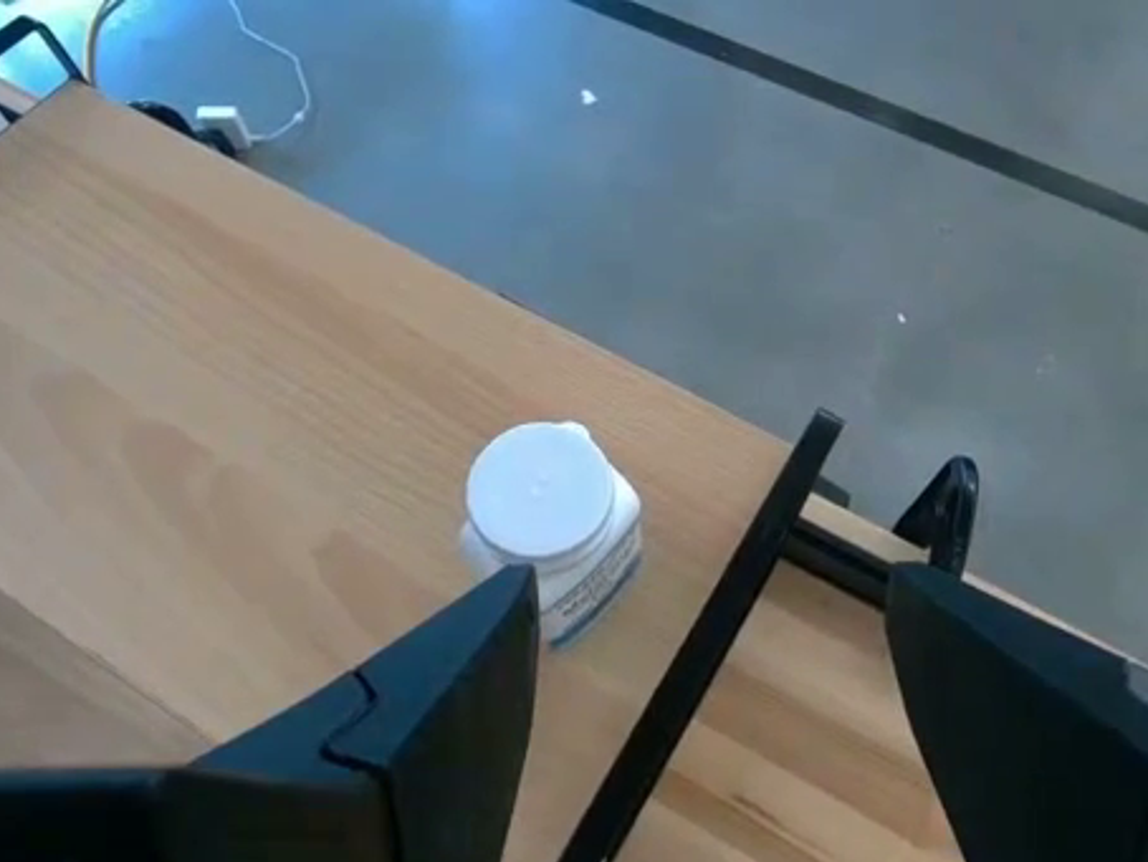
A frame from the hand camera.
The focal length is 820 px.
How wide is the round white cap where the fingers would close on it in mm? 39
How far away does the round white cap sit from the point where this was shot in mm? 220
